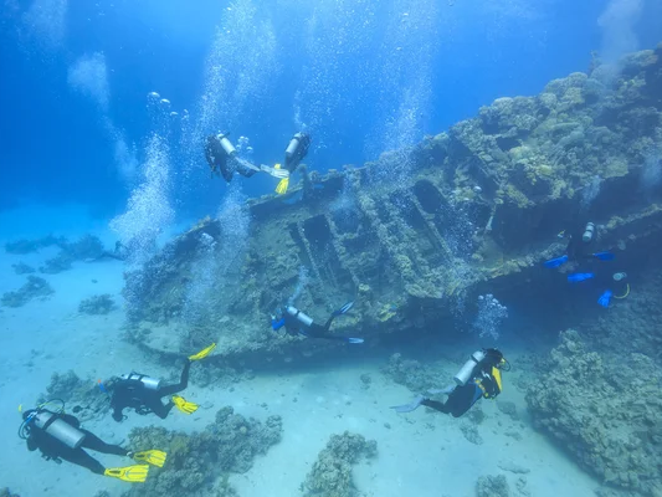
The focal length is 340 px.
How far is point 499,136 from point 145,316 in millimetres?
15256

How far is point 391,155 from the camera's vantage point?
547 inches

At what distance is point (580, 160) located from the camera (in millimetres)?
10435

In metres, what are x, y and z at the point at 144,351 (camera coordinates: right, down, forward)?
(-6.71, 3.71, 12.61)

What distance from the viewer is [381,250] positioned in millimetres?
11183

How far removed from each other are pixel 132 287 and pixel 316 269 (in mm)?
8748

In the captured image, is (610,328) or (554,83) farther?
(554,83)

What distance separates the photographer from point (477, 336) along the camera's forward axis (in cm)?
1131

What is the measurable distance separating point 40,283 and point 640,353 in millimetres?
28046

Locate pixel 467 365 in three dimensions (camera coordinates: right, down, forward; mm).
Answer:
(2627, 2249, 6431)

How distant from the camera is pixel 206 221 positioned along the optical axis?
14.3m

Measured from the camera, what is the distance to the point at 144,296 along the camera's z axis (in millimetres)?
14693

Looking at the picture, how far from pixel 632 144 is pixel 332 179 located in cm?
996

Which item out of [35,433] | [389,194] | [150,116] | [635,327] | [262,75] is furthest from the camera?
[150,116]

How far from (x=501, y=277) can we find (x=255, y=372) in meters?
8.06

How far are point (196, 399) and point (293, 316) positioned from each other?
5118 mm

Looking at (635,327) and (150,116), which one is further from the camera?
(150,116)

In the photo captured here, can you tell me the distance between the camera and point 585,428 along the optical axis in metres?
7.50

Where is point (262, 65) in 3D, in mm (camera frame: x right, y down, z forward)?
(-8770, -23765, 44641)

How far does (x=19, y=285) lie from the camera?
2190cm

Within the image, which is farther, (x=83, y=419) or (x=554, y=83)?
(x=554, y=83)

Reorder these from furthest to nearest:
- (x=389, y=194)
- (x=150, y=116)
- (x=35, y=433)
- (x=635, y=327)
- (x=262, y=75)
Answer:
(x=150, y=116)
(x=262, y=75)
(x=389, y=194)
(x=635, y=327)
(x=35, y=433)

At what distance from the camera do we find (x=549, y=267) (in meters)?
8.73
